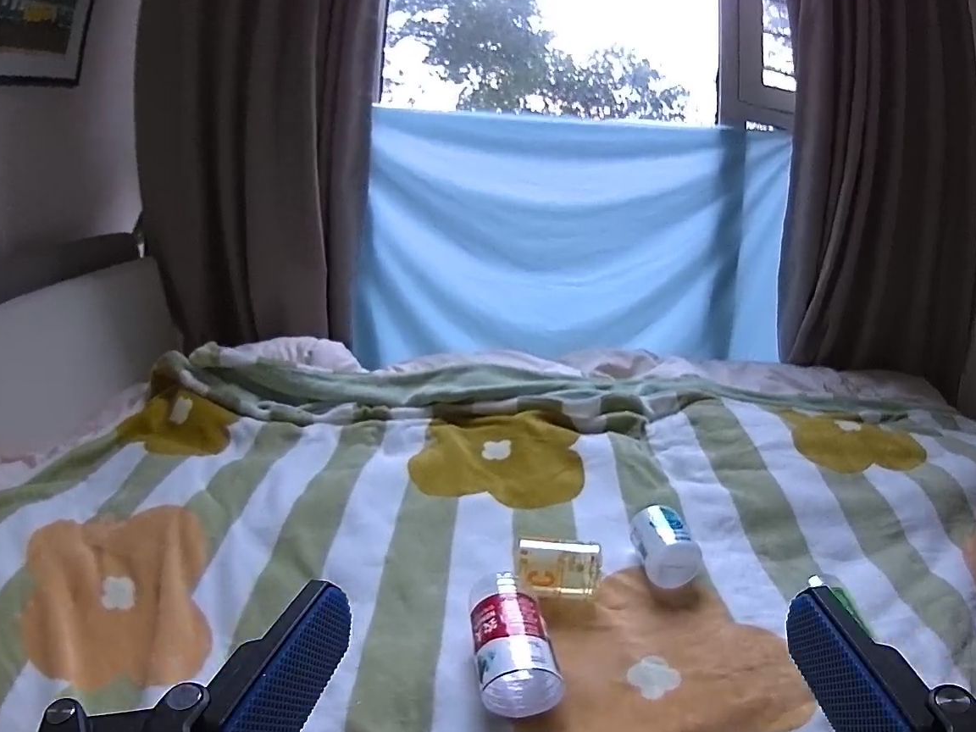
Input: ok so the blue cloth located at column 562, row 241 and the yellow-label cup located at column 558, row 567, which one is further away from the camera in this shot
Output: That would be the blue cloth.
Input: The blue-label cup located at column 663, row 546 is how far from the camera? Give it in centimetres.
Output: The blue-label cup located at column 663, row 546 sits about 54.4 centimetres away.
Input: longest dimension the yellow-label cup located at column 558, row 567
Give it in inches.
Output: 3.4 inches.
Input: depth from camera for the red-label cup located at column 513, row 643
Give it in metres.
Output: That's 0.383 metres.
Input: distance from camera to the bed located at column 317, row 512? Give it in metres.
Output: Roughly 0.623 metres from the viewpoint.
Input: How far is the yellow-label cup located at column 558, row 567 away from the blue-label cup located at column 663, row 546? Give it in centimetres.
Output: That's roughly 11.5 centimetres.
